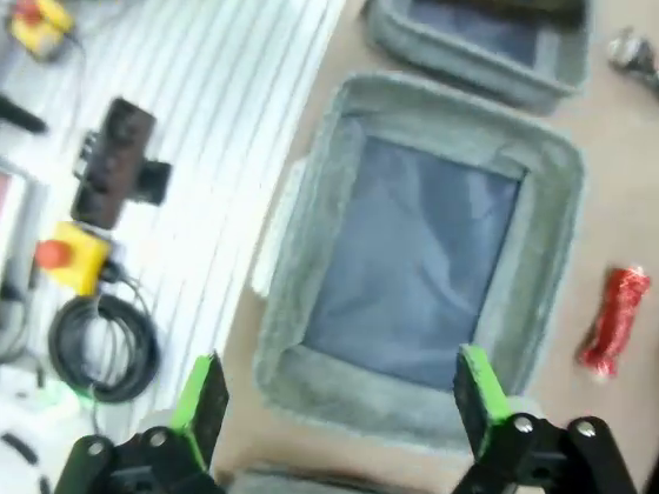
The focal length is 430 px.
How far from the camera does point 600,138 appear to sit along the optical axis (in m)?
0.422

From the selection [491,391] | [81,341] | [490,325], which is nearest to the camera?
[491,391]

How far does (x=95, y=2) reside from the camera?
1.705ft

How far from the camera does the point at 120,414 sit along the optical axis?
517 millimetres

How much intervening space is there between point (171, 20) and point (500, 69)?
0.460 metres

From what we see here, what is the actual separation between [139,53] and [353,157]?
0.379 m

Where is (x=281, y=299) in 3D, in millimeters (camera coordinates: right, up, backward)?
(-38, -42, -335)

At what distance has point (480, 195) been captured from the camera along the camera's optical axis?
1.327ft

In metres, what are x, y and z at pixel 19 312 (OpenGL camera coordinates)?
(-0.457, -0.096, -0.508)

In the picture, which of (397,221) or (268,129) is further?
(268,129)

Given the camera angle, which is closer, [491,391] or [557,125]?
[491,391]

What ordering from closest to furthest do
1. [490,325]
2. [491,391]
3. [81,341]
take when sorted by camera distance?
[491,391], [490,325], [81,341]

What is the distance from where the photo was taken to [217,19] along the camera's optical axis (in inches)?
21.12

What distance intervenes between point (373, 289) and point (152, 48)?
1.504ft

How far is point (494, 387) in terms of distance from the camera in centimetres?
11.1

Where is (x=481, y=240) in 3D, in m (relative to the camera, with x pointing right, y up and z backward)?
(0.150, 0.006, -0.404)

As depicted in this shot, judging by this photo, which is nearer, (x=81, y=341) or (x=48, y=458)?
(x=48, y=458)

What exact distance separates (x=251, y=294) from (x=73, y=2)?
56.2 centimetres

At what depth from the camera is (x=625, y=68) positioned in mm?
409

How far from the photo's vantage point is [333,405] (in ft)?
1.199

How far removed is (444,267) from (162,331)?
0.372m

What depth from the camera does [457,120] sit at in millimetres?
370

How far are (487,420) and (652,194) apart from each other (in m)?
0.500
